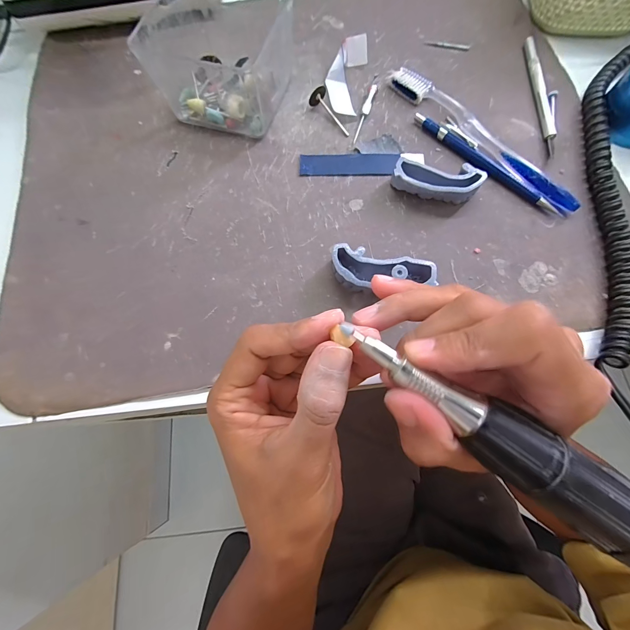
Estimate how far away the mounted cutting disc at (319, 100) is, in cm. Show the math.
Edges: (320, 85), (347, 137)
Physical span across the view ≈ 5.0 cm
Span in pixels = √((347 - 320)² + (137 - 85)²) = 59 px
Focal length ≈ 300 px
Distance = focal length · physical span / span in pixels = 300 · 5.0 / 59 = 25.4 cm
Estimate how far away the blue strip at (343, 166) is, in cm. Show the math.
Edges: (299, 164), (396, 164)
Physical span across the view ≈ 8.0 cm
Span in pixels = 396 - 299 = 97 px
Distance = focal length · physical span / span in pixels = 300 · 8.0 / 97 = 24.7 cm
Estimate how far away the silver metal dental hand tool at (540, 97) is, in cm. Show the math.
Edges: (526, 37), (553, 153)
Physical span across the view ≈ 10.4 cm
Span in pixels = √((553 - 526)² + (153 - 37)²) = 119 px
Distance = focal length · physical span / span in pixels = 300 · 10.4 / 119 = 26.2 cm
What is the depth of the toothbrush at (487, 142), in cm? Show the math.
Edges: (391, 71), (567, 215)
Physical span across the view ≈ 18.8 cm
Span in pixels = √((567 - 391)² + (215 - 71)²) = 227 px
Distance = focal length · physical span / span in pixels = 300 · 18.8 / 227 = 24.8 cm
